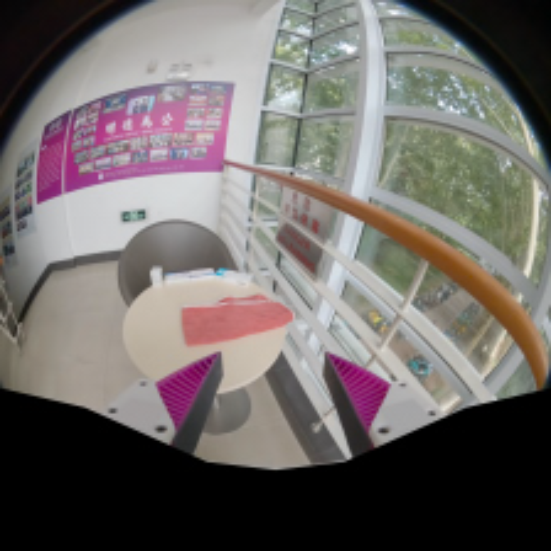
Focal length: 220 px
Query: Check whether the camera can see a small round white table.
Result: Yes
Query: Could you estimate how far the wooden handrail at pixel (407, 229) is from the camera? Answer in a sentence.
Result: The depth of the wooden handrail at pixel (407, 229) is 0.4 m.
Query: At which pixel can you see a grey chair, and how far away, in metres?
Result: (168, 254), 1.4 m
Query: Is there a pink-red towel in this image?
Result: Yes
